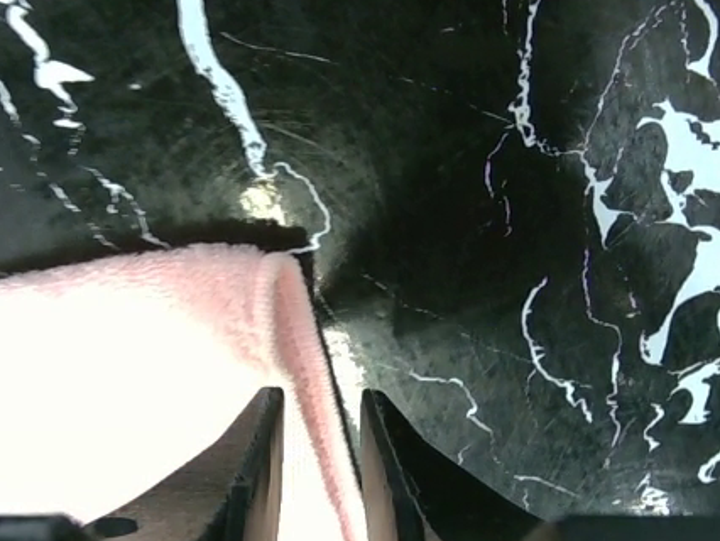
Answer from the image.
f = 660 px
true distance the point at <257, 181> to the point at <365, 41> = 39 millimetres.
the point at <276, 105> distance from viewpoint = 147 millimetres.
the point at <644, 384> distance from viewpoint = 158 millimetres.
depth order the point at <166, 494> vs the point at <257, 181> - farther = The point at <257, 181>.
